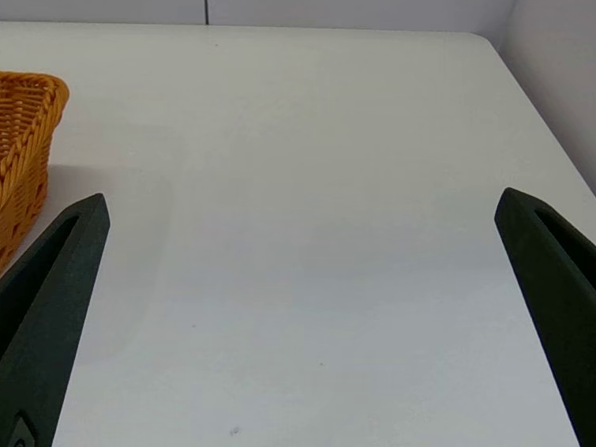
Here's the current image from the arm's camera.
depth from camera for the point at (84, 432)
Give it in metres.
0.247m

Find the distance between the point at (84, 432) and the point at (308, 5). Give it in metres.
0.559m

So how far is the point at (567, 328) from the point at (530, 351) in metres?
0.230m

what is distance between the point at (582, 99) and the point at (240, 200)
Give it in metres.
0.353m

